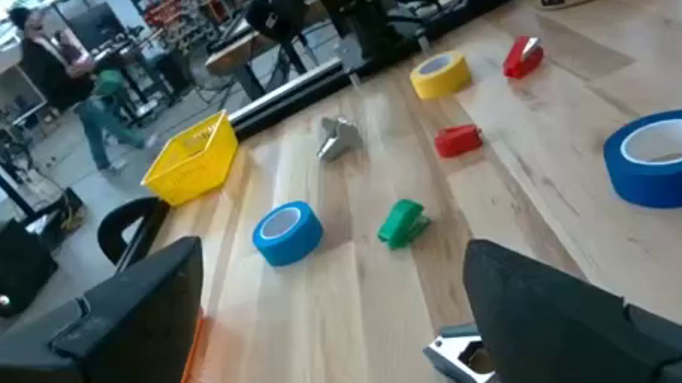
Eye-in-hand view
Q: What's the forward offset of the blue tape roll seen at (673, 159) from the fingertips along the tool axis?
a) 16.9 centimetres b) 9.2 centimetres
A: a)
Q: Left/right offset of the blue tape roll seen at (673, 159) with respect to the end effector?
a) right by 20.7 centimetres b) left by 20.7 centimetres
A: a)
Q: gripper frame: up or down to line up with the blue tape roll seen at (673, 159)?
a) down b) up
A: a)
